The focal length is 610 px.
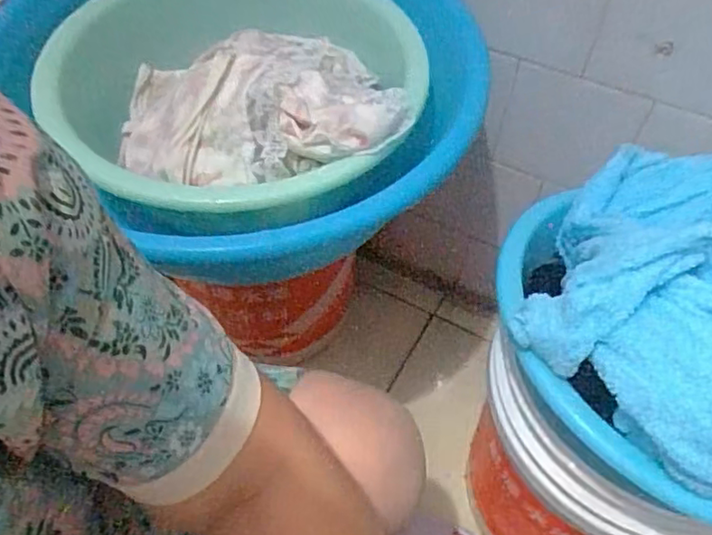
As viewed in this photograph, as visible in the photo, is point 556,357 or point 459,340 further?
point 459,340

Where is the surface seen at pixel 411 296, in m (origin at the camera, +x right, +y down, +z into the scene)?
(0.095, 0.050, 1.039)

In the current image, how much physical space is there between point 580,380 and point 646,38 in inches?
15.92

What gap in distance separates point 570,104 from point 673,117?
0.114 meters

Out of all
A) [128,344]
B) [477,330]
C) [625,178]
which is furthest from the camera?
[477,330]

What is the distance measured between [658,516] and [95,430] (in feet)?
1.419

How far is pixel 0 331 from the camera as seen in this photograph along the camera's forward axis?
0.692ft

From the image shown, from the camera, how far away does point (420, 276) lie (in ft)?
3.384

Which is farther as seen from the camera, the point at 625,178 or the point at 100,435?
the point at 625,178

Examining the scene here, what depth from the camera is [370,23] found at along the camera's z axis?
2.111 ft

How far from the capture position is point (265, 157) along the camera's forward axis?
513 millimetres

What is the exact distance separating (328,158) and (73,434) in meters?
0.320

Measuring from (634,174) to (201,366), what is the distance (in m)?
0.453

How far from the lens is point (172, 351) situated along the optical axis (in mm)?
272

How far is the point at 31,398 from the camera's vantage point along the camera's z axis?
0.731ft

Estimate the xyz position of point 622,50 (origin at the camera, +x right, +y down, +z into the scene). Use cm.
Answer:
(28.5, -23.3, 65.3)

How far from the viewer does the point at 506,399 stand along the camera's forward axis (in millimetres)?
561

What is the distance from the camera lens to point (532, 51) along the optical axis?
69.7 cm

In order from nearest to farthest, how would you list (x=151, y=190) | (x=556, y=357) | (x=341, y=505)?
(x=341, y=505)
(x=556, y=357)
(x=151, y=190)

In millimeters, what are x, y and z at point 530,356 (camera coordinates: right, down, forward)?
(130, 66, 452)

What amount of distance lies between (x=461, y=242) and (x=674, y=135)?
1.195 feet

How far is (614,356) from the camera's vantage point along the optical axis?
397 millimetres

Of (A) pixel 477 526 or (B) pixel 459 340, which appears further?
(B) pixel 459 340
